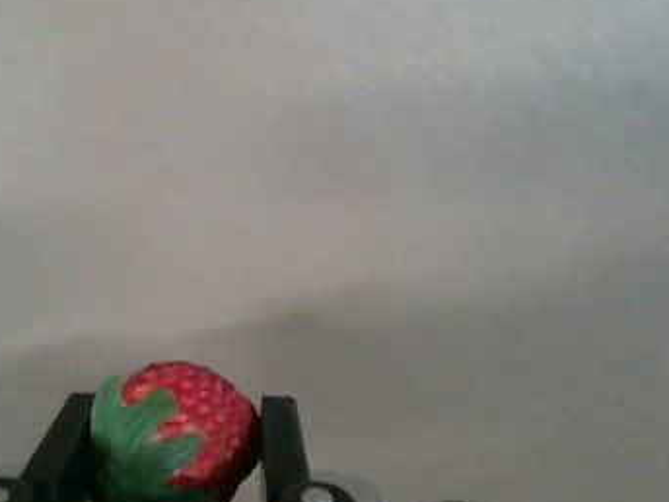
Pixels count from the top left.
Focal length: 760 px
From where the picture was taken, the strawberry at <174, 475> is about 129 mm away.
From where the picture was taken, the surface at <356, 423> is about 222 mm away.
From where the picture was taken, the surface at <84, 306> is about 202 mm away.
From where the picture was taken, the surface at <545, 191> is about 223 mm away.
